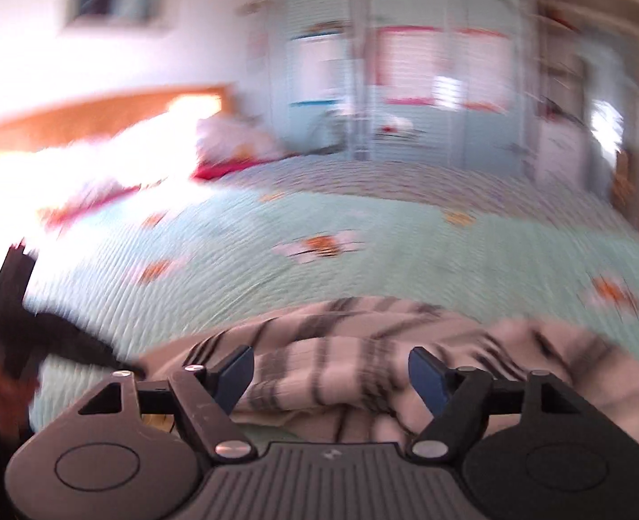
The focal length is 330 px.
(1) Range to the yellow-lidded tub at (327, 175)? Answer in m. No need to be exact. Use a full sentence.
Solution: The camera can't see the yellow-lidded tub from here.
